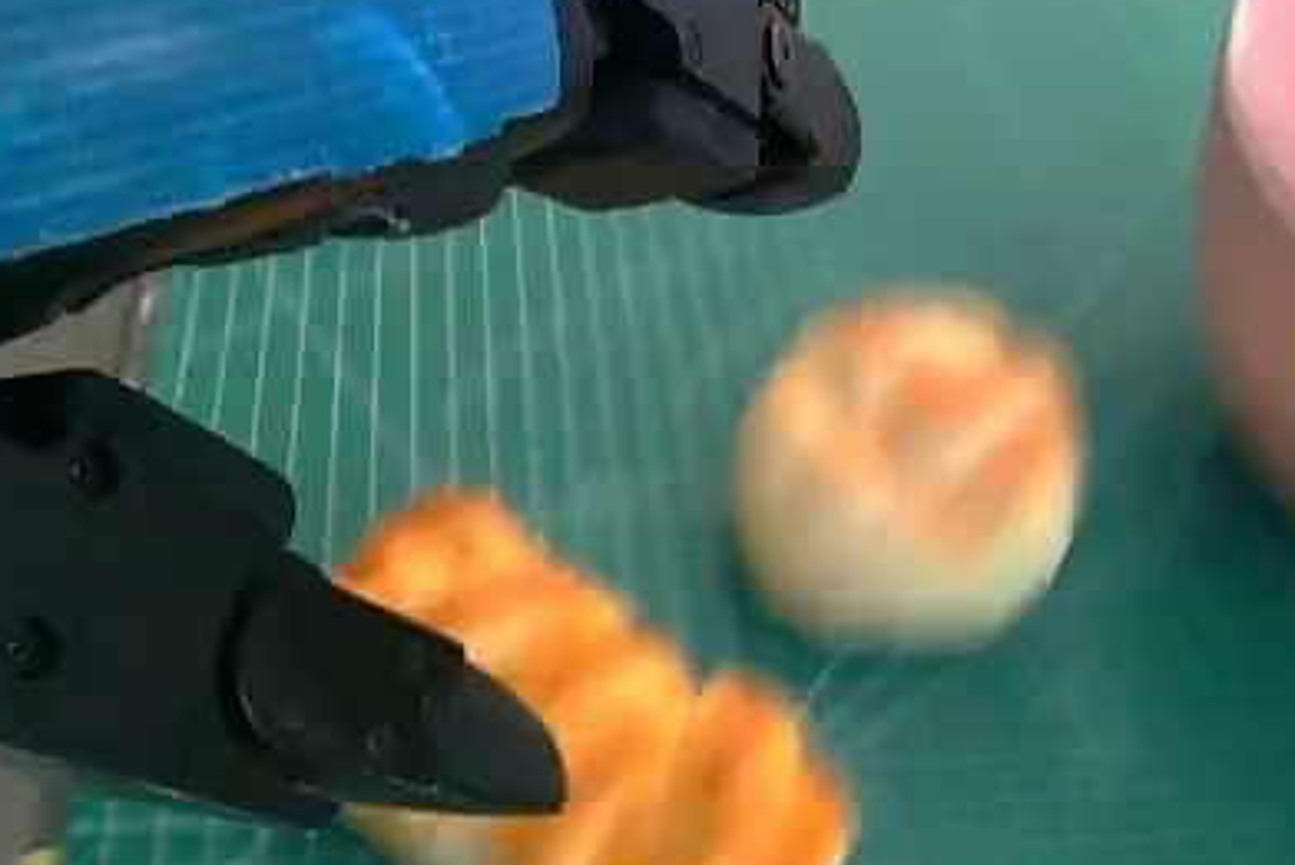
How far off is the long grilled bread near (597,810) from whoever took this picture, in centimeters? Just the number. 19.9
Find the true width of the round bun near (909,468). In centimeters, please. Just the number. 7.4
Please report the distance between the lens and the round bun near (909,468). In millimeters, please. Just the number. 265
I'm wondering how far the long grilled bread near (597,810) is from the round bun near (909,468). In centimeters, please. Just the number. 10.6
